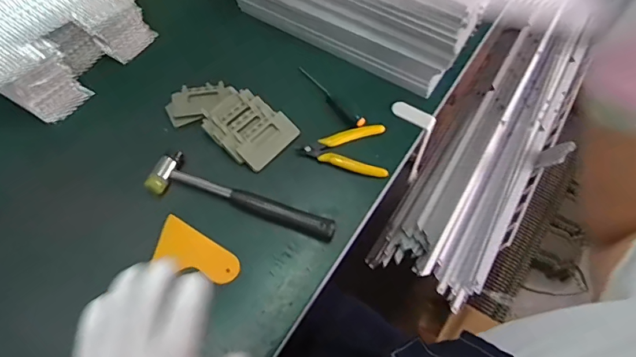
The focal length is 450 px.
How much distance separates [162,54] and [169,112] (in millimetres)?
141

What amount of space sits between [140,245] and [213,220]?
0.284 feet

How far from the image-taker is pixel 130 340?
0.838 ft

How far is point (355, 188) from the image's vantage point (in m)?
0.581

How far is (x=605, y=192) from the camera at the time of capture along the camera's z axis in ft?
1.229

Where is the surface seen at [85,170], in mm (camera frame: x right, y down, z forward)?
(-300, -10, 580)

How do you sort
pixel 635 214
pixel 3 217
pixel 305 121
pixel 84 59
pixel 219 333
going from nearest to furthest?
pixel 635 214 → pixel 219 333 → pixel 3 217 → pixel 84 59 → pixel 305 121

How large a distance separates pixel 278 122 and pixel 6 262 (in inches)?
14.09

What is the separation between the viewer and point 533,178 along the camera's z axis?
79.6 cm

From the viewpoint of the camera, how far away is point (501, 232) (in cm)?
72.4

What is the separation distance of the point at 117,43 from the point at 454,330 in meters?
0.679

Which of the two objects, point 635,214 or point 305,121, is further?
point 305,121

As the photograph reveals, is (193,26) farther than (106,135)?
Yes

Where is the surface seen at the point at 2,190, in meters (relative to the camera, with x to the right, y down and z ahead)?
(-0.389, 0.015, 0.554)

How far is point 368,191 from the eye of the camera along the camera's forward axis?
58.0cm

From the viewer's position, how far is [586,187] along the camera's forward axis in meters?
0.385

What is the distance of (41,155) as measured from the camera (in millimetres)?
584

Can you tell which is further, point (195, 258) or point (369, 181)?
point (369, 181)

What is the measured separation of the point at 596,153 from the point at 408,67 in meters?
0.318

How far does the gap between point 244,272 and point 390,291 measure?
413 mm

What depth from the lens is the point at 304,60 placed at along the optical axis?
0.750 metres

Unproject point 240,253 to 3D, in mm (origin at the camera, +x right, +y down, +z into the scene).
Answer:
(-92, 89, 535)

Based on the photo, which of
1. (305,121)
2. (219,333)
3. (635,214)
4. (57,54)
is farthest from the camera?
(305,121)
